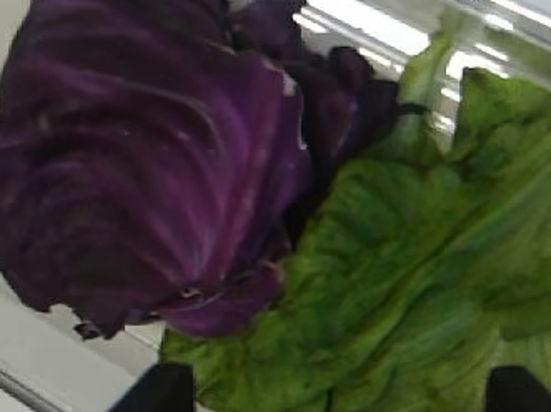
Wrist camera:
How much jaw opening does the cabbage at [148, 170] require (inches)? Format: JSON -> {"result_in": 3.6}
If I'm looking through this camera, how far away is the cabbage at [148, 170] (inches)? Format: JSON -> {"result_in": 7.9}
